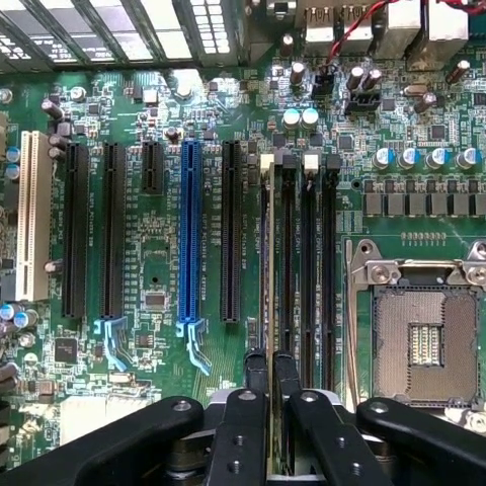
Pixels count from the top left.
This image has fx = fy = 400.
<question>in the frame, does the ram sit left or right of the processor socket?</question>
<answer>Left.</answer>
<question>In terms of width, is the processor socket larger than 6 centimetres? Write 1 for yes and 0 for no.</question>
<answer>0</answer>
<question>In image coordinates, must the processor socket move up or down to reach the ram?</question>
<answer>Up.</answer>
